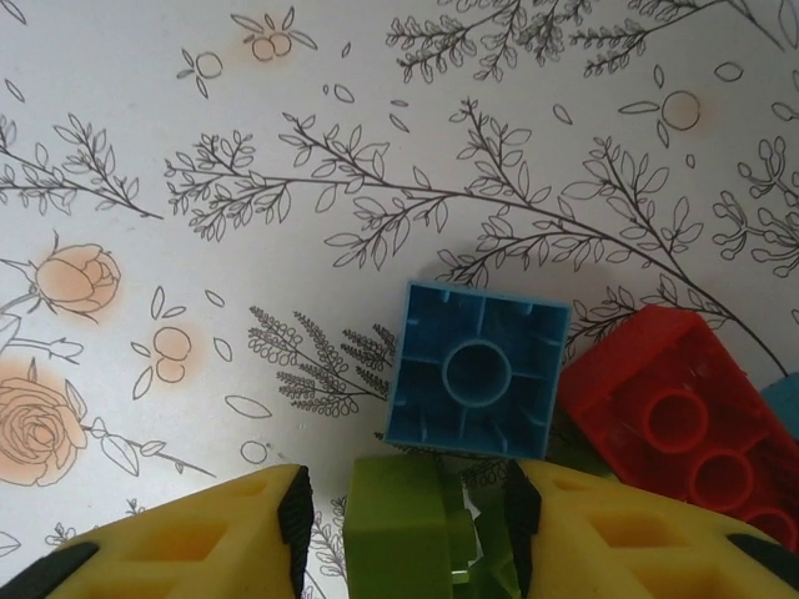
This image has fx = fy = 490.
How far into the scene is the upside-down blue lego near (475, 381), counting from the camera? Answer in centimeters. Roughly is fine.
Around 10 cm
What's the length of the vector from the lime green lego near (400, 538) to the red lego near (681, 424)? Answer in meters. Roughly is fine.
Around 0.06 m
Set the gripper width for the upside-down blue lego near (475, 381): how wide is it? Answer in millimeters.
Around 31 mm
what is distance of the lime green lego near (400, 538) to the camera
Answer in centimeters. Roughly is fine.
Around 8 cm
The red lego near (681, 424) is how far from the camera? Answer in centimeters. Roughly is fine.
Around 10 cm
